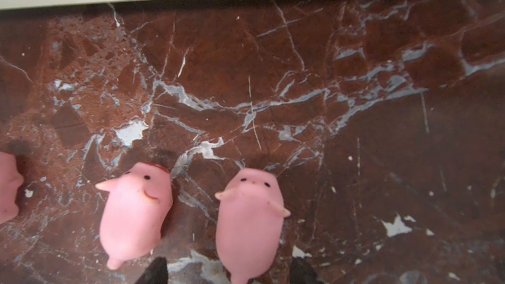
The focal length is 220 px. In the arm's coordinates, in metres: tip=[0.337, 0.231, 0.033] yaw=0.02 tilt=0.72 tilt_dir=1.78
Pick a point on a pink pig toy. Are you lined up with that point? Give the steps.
Pink pig toy: pixel (254, 211)
Spot straight below the gripper: (224, 265)
Error right in the image ≈ 0.014 m
Error up in the image ≈ 0.022 m
Image right, in the arm's axes = (cos(yaw), sin(yaw)) = (cos(0.02), sin(0.02)) = (1.000, 0.020)
Image up, in the arm's axes = (-sin(yaw), cos(yaw)) = (-0.020, 1.000)
Move = error right × image right + error up × image up = 0.014 × (1.000, 0.020) + 0.022 × (-0.020, 1.000) = (0.014, 0.022) m
New position = tip + move = (0.337, 0.231) + (0.014, 0.022) = (0.351, 0.253) m
Distance to move = √(0.014² + 0.022²) = 0.026 m
Lined up (within 0.02 m)? 0.026 ≥ 0.02, so no
